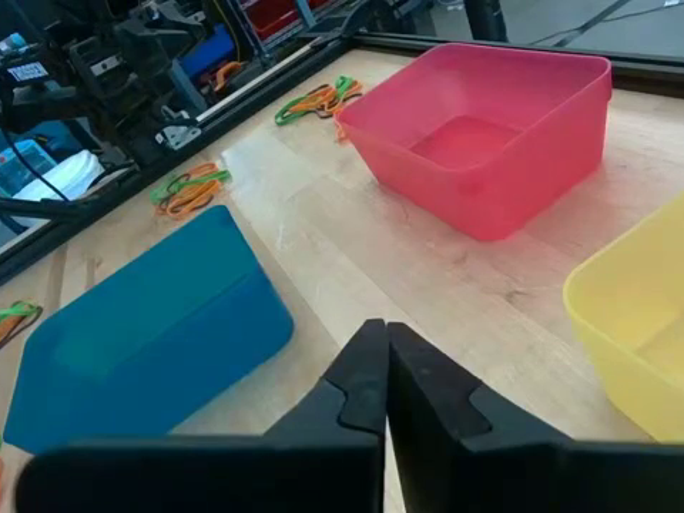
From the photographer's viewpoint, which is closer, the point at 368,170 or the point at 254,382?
the point at 254,382

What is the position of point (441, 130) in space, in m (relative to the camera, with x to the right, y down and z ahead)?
(0.093, -0.119, 0.435)

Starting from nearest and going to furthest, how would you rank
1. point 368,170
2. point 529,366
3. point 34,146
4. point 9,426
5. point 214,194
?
1. point 529,366
2. point 9,426
3. point 368,170
4. point 214,194
5. point 34,146

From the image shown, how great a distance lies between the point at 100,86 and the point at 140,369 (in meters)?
0.41

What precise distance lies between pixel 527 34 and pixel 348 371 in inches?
112.72

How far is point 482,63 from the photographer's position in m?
0.38

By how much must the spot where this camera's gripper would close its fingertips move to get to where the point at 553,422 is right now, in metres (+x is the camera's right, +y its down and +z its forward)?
(0.086, 0.057, 0.101)

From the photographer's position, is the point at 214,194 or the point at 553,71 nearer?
the point at 553,71

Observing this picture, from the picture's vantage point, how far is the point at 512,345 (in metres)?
0.25

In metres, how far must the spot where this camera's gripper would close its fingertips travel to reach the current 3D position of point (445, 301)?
0.19

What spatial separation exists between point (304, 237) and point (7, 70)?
56.3 centimetres

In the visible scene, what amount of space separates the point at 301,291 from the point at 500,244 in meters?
0.15

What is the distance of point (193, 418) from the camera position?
0.31m

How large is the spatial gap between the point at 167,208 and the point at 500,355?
48.1 centimetres

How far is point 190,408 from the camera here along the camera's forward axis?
307mm

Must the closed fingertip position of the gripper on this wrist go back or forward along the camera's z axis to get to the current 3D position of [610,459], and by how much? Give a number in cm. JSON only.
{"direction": "back", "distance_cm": 7.4}

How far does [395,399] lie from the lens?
8.9 centimetres

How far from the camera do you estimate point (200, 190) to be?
1.934 feet

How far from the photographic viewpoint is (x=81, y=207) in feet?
2.25

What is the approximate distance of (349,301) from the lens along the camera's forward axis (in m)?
0.33

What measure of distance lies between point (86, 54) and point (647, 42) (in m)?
2.31

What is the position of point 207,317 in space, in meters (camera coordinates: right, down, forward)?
(-0.081, 0.036, 0.279)

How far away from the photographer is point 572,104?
0.843 feet

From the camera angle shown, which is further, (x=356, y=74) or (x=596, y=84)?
(x=356, y=74)

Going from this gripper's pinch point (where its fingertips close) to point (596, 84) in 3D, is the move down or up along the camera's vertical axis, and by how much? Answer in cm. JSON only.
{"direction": "up", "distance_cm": 11.6}

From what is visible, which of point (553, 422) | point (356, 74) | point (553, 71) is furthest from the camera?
point (356, 74)

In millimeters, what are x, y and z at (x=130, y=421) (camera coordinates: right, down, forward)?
(-133, 104, 290)
